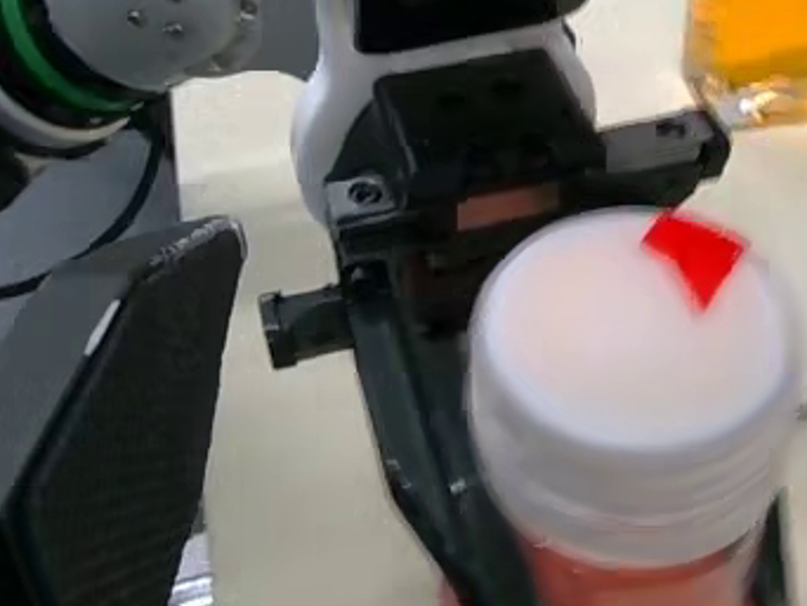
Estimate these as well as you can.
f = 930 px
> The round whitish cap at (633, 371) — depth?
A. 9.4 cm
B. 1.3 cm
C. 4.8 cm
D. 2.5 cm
A.
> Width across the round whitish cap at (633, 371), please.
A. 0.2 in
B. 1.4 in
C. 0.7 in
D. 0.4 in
B.
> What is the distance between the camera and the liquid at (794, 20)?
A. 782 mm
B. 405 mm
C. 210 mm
B.
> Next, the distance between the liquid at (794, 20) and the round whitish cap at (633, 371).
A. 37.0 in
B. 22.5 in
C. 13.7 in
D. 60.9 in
C.
